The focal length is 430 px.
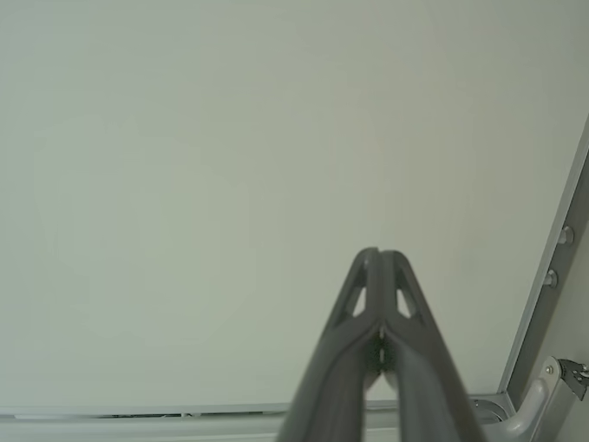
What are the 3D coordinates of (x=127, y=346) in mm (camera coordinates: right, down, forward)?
(-304, 233, 837)

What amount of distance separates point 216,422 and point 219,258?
0.332 meters

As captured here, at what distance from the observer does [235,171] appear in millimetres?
667

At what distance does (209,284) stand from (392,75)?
460 mm

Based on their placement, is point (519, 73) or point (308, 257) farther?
point (308, 257)

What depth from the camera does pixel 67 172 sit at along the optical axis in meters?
0.678

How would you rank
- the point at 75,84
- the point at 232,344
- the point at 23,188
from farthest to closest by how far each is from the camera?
the point at 232,344 → the point at 23,188 → the point at 75,84

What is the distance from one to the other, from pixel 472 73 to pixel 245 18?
0.315m

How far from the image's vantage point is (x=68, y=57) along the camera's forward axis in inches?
23.79

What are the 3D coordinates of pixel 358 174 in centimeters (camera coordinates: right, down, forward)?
(10.0, -7.2, 65.5)

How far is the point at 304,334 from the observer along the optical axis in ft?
2.659

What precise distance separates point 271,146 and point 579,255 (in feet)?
1.927

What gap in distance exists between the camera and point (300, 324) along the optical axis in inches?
31.61

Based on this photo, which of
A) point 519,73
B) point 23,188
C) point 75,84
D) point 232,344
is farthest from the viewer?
point 232,344

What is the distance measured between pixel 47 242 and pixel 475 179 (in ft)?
2.254

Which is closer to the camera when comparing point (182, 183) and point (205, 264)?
point (182, 183)

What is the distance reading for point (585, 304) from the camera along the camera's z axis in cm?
68.8

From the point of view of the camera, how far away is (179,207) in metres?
0.701

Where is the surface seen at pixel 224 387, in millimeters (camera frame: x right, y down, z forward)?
(-138, 336, 883)

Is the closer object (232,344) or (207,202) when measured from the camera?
(207,202)

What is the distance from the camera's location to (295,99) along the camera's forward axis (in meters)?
0.609

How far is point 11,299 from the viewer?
30.96 inches

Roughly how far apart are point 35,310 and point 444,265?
0.712 meters
